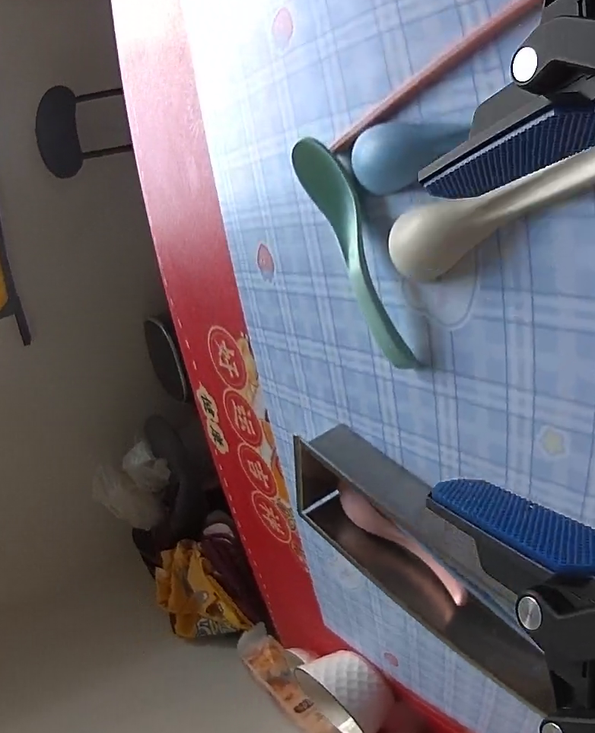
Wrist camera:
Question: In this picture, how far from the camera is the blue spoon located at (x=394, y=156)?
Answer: Depth: 8.0 inches.

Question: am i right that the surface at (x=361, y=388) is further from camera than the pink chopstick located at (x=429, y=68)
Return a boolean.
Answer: true

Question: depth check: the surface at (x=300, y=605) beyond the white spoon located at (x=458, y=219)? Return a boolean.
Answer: true

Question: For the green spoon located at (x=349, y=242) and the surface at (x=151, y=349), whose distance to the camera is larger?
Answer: The surface at (x=151, y=349), it's more distant.

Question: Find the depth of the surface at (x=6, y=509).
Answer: Estimated at 44.2 inches.

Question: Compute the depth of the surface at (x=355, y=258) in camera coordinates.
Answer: I'd say 10.1 inches.

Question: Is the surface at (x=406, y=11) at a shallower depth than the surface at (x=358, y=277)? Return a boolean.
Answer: true

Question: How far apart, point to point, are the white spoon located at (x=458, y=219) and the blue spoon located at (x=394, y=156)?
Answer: ~1.8 inches

